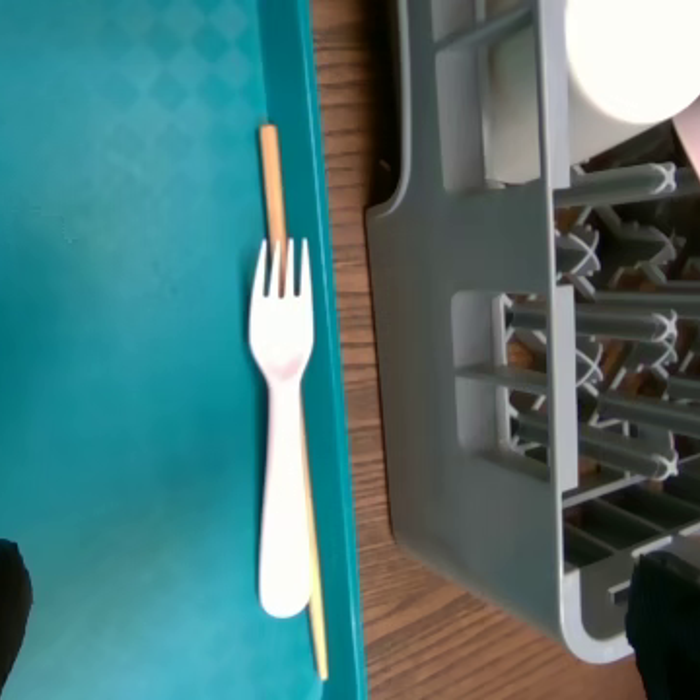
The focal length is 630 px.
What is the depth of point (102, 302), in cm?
23.1
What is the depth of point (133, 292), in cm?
23.5
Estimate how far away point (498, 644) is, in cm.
33.2
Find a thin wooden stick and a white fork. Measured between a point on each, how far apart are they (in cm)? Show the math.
Thin wooden stick: pixel (271, 148), depth ≈ 24.6 cm
White fork: pixel (282, 321), depth ≈ 24.8 cm
Difference in the image plane ≈ 6.7 cm
Depth difference = 24.8 − 24.6 = 0.2 cm
Straight-line distance = √(difference in the image plane² + depth difference²) = √(6.7² + 0.2²) = 6.7 cm
